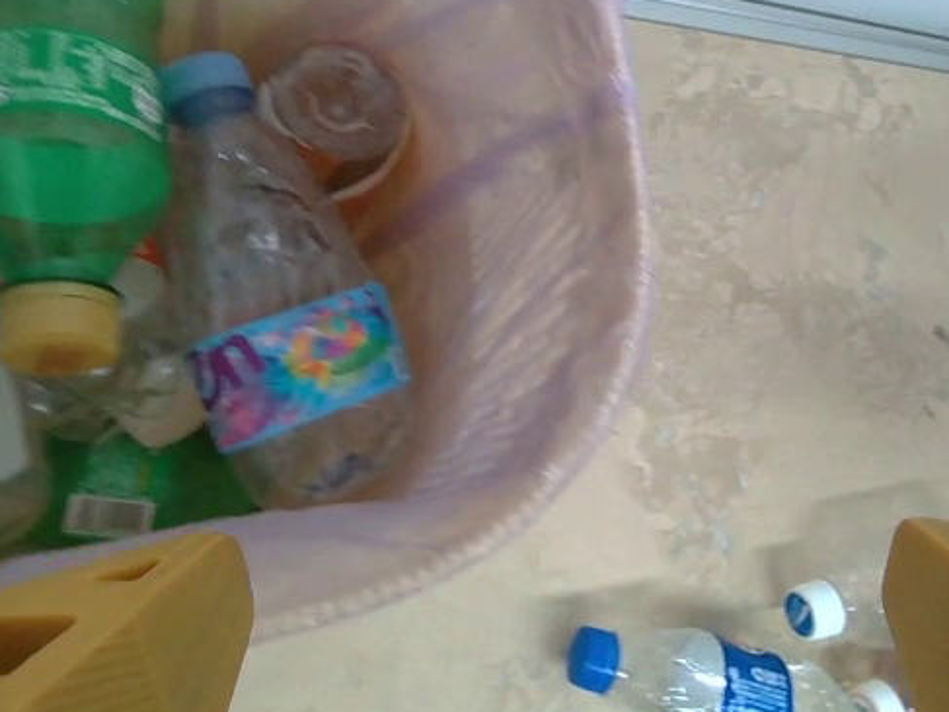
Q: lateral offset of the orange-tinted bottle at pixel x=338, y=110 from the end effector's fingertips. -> It comes to 8.7 cm left.
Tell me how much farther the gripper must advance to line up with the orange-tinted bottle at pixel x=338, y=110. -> 22.8 cm forward.
